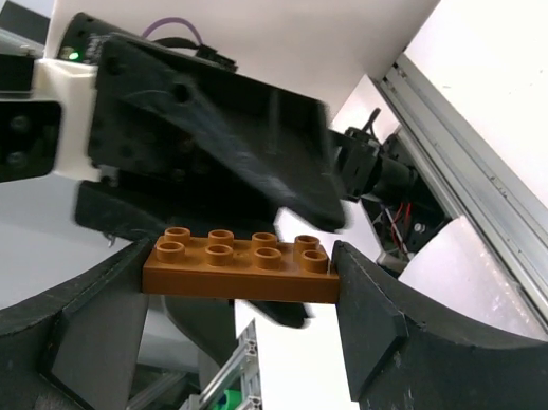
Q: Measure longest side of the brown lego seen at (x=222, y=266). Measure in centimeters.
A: ~6.0 cm.
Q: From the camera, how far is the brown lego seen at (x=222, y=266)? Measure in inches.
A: ~5.2 in.
